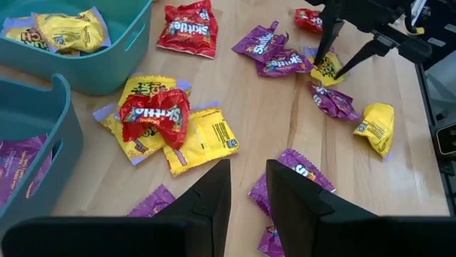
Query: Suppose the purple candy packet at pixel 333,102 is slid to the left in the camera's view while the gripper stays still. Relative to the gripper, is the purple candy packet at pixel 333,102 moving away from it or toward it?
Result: toward it
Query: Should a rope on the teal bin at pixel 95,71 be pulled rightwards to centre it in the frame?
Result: yes
